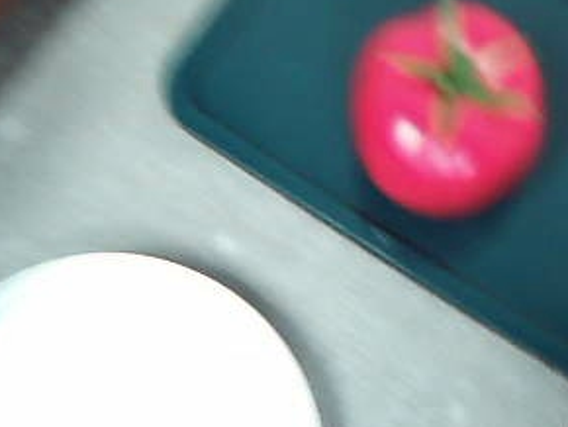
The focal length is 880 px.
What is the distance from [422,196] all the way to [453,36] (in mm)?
64

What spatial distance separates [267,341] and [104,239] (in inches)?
3.75

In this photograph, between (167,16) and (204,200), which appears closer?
(204,200)

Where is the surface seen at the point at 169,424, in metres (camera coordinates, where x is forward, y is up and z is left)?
(0.382, -0.092, 0.050)

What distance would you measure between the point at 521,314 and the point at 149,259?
162 millimetres

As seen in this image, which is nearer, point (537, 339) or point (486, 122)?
point (486, 122)

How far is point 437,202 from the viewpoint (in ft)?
1.168

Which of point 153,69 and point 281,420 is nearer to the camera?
point 281,420

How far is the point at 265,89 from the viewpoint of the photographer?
42.3cm

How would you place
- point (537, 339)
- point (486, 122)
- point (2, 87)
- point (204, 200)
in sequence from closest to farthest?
1. point (486, 122)
2. point (537, 339)
3. point (204, 200)
4. point (2, 87)

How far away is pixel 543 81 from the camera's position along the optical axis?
1.352ft

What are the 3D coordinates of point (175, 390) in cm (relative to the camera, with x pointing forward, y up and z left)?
(38.6, -7.8, 4.8)

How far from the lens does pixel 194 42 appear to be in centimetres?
43.1

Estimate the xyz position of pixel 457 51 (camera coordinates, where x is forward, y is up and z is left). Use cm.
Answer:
(34.4, 6.2, -6.6)

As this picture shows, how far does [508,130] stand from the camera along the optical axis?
34.1 centimetres

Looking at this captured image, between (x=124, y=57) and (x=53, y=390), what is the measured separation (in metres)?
0.166

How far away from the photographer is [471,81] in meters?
0.341

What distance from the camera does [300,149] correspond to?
0.412m

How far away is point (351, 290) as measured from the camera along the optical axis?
394 millimetres

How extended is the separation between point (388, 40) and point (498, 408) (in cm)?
16.0

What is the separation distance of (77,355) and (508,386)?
189mm

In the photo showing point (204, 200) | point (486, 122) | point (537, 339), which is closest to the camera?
point (486, 122)

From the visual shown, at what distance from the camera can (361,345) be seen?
387mm
